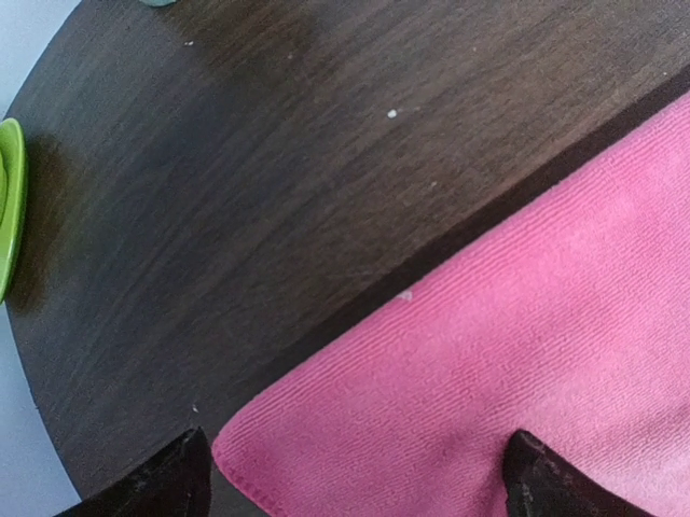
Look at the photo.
Input: The point at (x=146, y=331) is how far from the camera, in cm?
Output: Around 14 centimetres
Input: Length of the straight line joining the point at (x=514, y=291) and the point at (x=212, y=325), in cm?
Output: Around 10 centimetres
Input: how far is it the point at (x=427, y=362) to the point at (x=108, y=139)
[cm]
Output: Around 18 centimetres
Input: Tell me: the point at (x=108, y=139) or the point at (x=427, y=362), which is nearer the camera?
Output: The point at (x=427, y=362)
Input: How much distance lies between the point at (x=146, y=331) and the point at (x=174, y=409), point to point, in cm?
Output: Around 4 centimetres
Input: Is the point at (x=212, y=325) or the point at (x=514, y=43) the nearer one?
Output: The point at (x=514, y=43)
